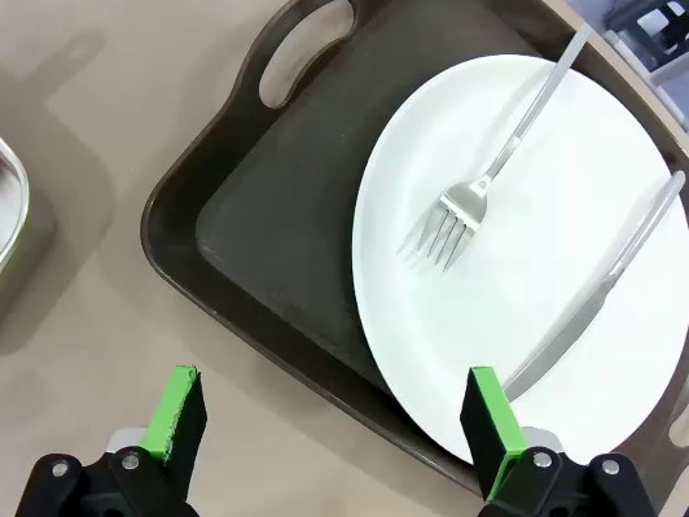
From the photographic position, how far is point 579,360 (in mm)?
258

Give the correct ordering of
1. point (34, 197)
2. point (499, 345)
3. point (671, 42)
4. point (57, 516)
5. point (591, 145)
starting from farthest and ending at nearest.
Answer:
point (671, 42) → point (591, 145) → point (499, 345) → point (34, 197) → point (57, 516)

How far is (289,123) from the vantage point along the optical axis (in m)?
0.247

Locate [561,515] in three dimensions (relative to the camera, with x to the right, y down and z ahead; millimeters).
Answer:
(52, 63, 94)

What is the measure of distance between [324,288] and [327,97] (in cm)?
10.5

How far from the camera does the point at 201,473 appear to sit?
0.225 meters

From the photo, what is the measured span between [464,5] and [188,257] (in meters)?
0.236

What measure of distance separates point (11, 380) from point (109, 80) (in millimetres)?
178

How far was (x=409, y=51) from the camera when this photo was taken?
26.6cm

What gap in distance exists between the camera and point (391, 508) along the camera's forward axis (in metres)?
0.242

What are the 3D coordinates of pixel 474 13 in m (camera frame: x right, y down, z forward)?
(0.087, -0.164, 0.278)

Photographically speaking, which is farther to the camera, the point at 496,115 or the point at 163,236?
the point at 496,115

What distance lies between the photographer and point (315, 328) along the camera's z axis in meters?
0.241

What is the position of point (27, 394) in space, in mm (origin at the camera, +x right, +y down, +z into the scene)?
(-173, 75, 209)

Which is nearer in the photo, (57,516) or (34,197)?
(57,516)

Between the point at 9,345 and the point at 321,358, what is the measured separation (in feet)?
0.571

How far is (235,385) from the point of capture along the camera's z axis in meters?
0.233

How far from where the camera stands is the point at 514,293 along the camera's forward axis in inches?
10.03

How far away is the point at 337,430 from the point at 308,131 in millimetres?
162

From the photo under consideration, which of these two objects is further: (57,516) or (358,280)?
(358,280)

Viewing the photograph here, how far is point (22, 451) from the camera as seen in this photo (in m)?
0.204

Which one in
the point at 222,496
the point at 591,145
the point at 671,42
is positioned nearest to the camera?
the point at 222,496

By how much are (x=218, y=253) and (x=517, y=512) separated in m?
0.191
